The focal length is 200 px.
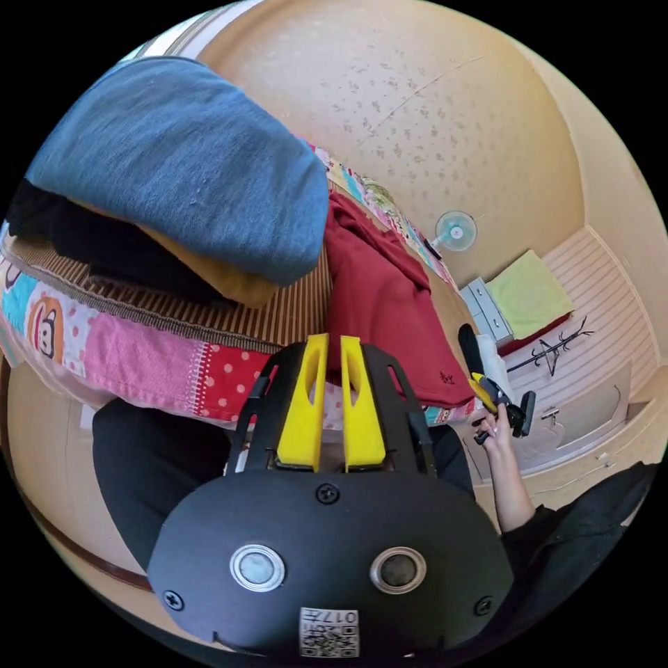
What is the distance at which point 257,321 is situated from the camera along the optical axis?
0.680ft

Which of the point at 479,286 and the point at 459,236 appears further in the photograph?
the point at 479,286

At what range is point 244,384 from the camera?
177mm

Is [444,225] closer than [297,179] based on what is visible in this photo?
No

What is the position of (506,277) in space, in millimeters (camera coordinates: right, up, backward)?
(2200, 803, -1886)

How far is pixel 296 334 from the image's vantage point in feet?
0.750

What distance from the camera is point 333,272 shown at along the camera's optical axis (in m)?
0.334

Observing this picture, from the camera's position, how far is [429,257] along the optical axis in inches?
52.19

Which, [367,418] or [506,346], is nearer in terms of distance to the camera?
[367,418]

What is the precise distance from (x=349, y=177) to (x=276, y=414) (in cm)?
151.4

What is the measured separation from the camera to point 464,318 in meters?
1.069

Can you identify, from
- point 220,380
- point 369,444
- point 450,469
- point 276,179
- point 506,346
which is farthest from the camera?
point 506,346

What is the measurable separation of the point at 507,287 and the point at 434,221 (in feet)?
4.393

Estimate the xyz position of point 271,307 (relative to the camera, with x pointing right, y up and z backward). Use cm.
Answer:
(-7.8, 3.9, -22.5)

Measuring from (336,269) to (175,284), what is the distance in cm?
25.7

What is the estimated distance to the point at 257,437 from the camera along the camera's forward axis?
6.5 centimetres

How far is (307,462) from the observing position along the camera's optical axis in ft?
0.196

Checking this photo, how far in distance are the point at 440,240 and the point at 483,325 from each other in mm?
1199

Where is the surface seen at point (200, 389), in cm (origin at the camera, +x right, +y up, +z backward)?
(-12.4, -4.5, -15.2)

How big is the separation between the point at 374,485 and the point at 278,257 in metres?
0.121

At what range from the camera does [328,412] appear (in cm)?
23.4

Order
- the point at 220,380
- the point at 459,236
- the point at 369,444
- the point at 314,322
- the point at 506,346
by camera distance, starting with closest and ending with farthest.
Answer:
1. the point at 369,444
2. the point at 220,380
3. the point at 314,322
4. the point at 459,236
5. the point at 506,346

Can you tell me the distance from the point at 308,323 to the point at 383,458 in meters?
0.205
